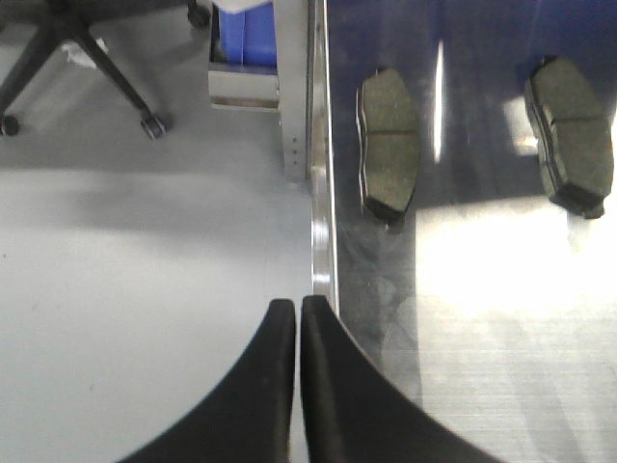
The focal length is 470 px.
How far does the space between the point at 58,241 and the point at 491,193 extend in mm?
1117

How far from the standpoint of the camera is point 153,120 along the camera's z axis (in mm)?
1245

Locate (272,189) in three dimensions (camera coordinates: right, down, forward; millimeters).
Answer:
(-58, -59, 1206)

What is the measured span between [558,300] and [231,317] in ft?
2.913

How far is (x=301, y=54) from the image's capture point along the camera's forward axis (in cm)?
68.9

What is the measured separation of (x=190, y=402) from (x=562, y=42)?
3.090ft

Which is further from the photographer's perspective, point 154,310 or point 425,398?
point 154,310

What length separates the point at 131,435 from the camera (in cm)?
98.8

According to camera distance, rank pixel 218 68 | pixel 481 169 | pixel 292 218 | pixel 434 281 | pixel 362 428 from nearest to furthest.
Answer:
pixel 362 428, pixel 434 281, pixel 481 169, pixel 218 68, pixel 292 218

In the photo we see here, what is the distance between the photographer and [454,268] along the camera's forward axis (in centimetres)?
27.5

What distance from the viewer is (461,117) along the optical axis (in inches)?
12.29

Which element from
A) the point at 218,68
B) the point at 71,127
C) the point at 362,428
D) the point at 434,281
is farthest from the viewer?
the point at 71,127

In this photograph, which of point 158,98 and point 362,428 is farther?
point 158,98

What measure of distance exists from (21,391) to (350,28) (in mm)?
1057

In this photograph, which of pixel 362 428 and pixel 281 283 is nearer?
pixel 362 428

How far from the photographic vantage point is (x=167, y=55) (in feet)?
4.538

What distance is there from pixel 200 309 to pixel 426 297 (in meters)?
0.891

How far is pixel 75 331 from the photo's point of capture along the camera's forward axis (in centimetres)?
107.7

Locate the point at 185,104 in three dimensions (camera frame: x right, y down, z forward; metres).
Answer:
(-0.301, -0.298, 1.316)

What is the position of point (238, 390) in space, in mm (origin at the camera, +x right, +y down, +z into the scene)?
(-9, 28, 76)

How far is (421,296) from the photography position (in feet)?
0.886

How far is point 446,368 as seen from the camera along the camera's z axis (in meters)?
0.256

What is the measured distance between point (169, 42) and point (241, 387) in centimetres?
146.9
